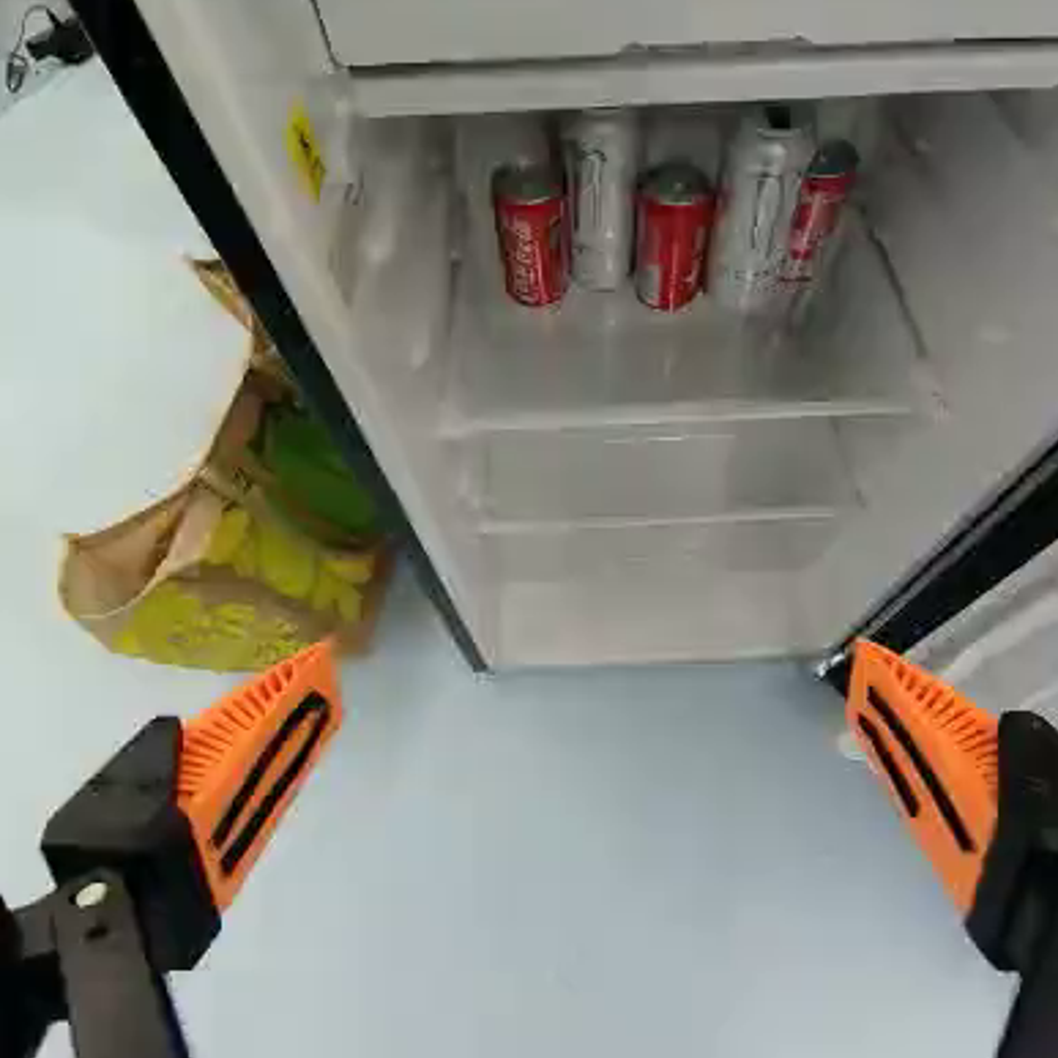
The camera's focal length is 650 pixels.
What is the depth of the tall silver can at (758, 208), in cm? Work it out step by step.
Actual size ≈ 5.2 cm
Edge pixels: (720, 202), (790, 214)
Size in pixels = √((790 - 720)² + (214 - 202)²) = 71 px
Distance = focal length · actual size / size in pixels = 650 · 5.2 / 71 = 47.6 cm
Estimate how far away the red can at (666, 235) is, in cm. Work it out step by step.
Actual size ≈ 5.3 cm
Edge pixels: (637, 233), (705, 238)
Size in pixels = √((705 - 637)² + (238 - 233)²) = 68 px
Distance = focal length · actual size / size in pixels = 650 · 5.3 / 68 = 50.7 cm
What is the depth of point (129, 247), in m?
1.207
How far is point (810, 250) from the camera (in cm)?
54.6
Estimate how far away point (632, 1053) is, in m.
0.630
